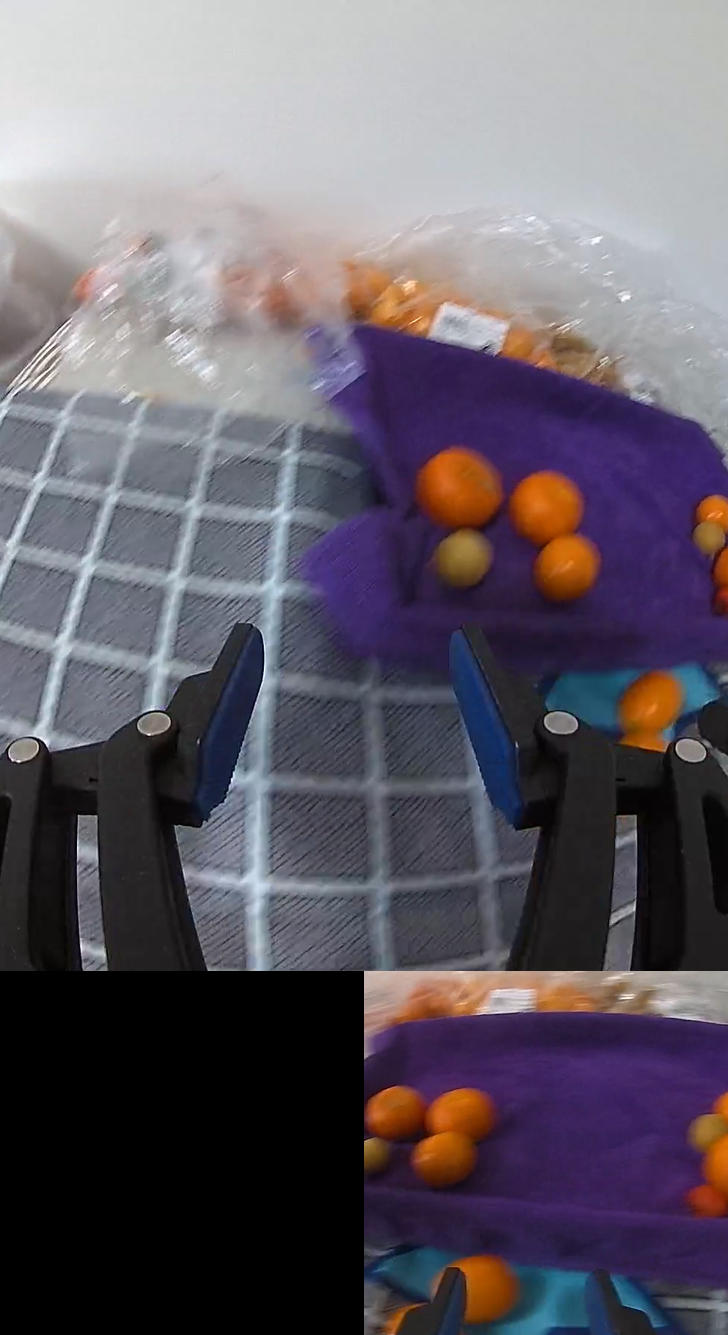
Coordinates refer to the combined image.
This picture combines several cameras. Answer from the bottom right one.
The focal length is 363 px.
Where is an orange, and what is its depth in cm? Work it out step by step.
Location: (486, 1287)
Endpoints: (479, 1255), (496, 1319)
Apparent size = sqrt((496 - 479)^2 + (1319 - 1255)^2) = 66 px
Real size ≈ 2.9 cm
Depth = focal length * real size / apparent size = 363 * 2.9 / 66 = 16.0 cm
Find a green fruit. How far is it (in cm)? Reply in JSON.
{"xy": [368, 1154], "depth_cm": 21.6}
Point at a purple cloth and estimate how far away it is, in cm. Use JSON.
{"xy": [577, 1093], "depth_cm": 25.5}
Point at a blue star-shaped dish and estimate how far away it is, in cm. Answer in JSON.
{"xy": [553, 1304], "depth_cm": 16.4}
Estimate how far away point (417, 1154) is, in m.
0.201
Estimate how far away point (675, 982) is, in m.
0.289
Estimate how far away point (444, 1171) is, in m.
0.198
